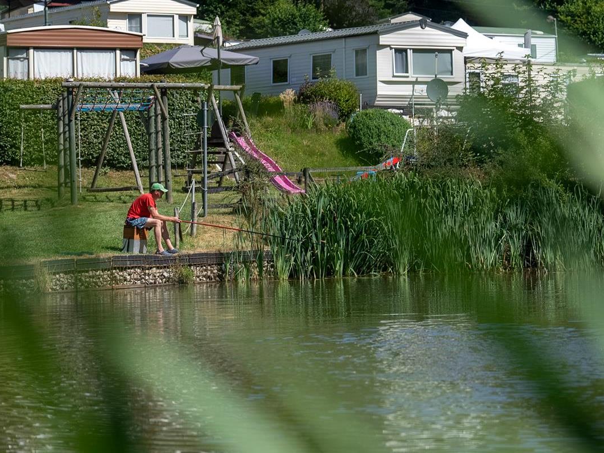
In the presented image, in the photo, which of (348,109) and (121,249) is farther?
(348,109)

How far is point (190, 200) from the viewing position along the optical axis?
24512 mm

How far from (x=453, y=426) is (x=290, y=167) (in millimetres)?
24523

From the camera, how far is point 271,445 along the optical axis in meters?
0.60

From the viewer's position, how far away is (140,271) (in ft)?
56.3

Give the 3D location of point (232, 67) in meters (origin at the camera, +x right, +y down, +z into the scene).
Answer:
(-2.39, -5.50, 45.28)

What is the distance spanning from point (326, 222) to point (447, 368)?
321 inches

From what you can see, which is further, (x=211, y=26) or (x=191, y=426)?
(x=211, y=26)

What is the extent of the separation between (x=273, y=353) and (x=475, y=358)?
10.2 inches

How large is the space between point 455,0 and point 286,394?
217 millimetres

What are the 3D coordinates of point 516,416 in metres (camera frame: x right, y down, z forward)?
(0.16, 0.14, 0.98)

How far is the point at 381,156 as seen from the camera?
112 feet

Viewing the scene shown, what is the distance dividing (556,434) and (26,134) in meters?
0.56

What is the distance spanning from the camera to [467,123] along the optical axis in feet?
2.26

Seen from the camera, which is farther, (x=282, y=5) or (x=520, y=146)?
(x=282, y=5)

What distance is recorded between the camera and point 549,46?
0.73m

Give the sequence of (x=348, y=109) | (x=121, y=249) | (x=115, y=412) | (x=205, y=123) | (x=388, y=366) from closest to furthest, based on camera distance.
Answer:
(x=115, y=412) < (x=388, y=366) < (x=121, y=249) < (x=205, y=123) < (x=348, y=109)

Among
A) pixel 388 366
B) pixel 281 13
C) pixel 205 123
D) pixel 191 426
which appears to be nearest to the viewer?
pixel 191 426

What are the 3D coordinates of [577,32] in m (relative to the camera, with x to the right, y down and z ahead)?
(0.13, -0.09, 0.61)

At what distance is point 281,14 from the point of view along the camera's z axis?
188 ft

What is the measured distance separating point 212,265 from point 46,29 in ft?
66.6

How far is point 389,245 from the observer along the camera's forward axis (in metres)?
1.01

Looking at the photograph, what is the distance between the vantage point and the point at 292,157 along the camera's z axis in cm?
3289
